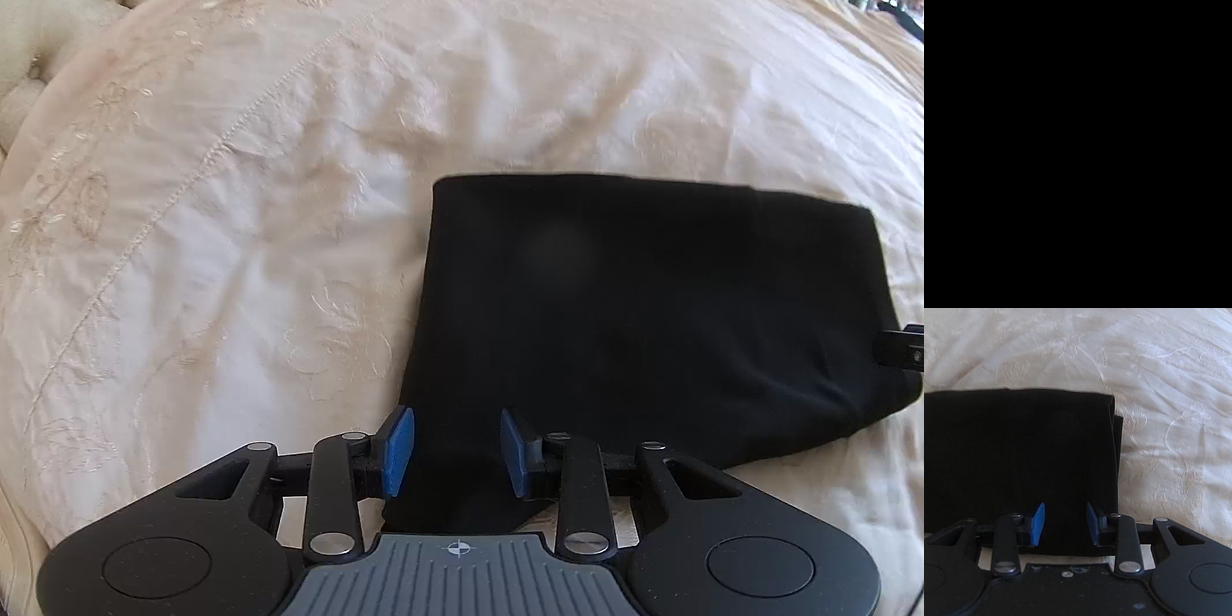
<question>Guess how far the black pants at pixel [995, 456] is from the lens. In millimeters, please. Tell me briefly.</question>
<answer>187mm or so.</answer>
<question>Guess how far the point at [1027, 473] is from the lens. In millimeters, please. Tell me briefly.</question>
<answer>181mm or so.</answer>
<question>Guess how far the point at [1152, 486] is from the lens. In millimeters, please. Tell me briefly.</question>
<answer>185mm or so.</answer>
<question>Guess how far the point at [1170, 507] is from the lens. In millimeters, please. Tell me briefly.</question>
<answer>176mm or so.</answer>
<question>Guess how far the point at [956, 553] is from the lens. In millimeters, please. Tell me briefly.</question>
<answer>57mm or so.</answer>
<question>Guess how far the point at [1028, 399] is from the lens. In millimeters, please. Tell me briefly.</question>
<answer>208mm or so.</answer>
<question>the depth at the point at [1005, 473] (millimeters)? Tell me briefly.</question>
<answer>Its depth is about 181mm.</answer>
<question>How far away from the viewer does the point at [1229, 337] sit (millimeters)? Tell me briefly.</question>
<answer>Estimated at 330mm.</answer>
